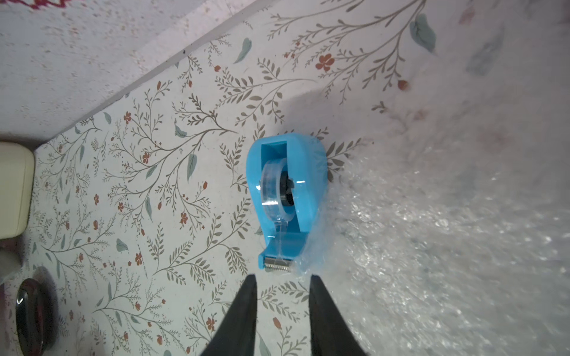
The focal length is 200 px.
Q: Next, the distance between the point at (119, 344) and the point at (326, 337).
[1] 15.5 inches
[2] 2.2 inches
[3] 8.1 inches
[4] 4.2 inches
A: [1] 15.5 inches
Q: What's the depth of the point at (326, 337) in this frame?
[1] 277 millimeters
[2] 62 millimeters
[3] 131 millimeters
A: [2] 62 millimeters
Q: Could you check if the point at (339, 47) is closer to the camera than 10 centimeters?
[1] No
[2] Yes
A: [1] No
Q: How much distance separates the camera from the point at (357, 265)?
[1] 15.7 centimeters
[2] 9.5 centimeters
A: [1] 15.7 centimeters
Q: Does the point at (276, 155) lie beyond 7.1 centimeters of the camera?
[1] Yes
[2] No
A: [1] Yes
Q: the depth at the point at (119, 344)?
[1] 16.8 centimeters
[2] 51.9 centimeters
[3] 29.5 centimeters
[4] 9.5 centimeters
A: [3] 29.5 centimeters
